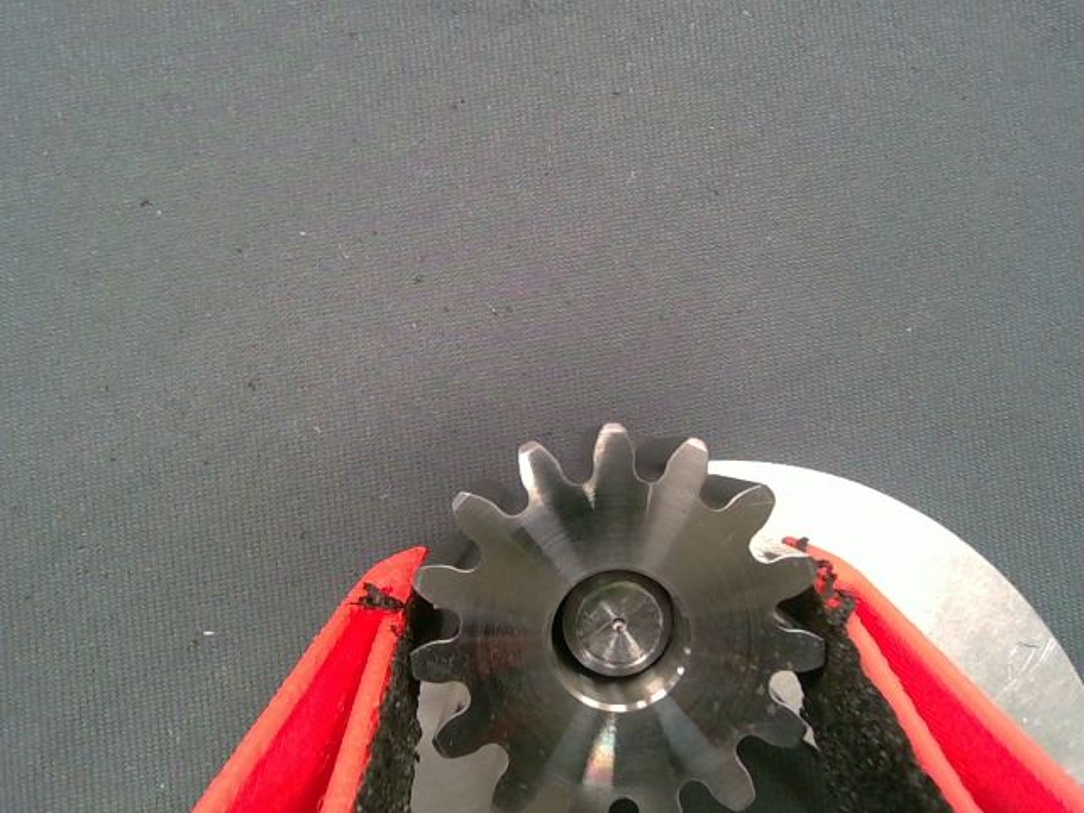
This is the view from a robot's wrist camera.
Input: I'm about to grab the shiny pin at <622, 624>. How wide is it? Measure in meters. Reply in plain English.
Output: The real-world width of the shiny pin at <622, 624> is close to 0.013 meters.
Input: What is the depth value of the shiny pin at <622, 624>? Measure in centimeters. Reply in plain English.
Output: The z-distance from the camera to the shiny pin at <622, 624> is 7.6 centimeters.
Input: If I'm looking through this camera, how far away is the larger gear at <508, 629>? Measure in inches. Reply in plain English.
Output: Looking through the camera, the larger gear at <508, 629> is about 2.9 inches away.
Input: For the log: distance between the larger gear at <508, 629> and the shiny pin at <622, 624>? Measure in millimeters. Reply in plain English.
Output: A string stretched from the larger gear at <508, 629> to the shiny pin at <622, 624> would measure 13 millimeters.
